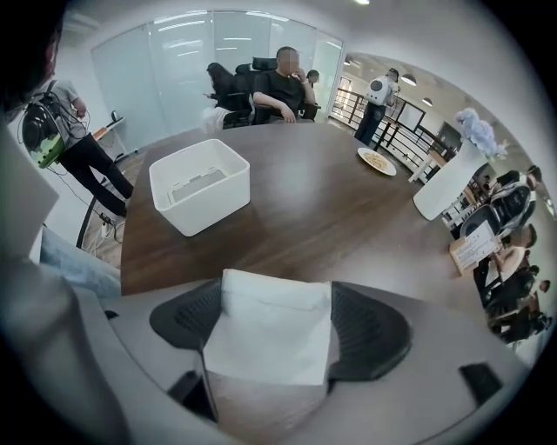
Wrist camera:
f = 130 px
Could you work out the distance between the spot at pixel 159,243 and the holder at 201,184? ~5.2 in
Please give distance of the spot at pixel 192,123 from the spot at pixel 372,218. ~136.5 in
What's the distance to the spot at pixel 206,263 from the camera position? ~6.4 in
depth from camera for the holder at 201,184 ~9.2 in
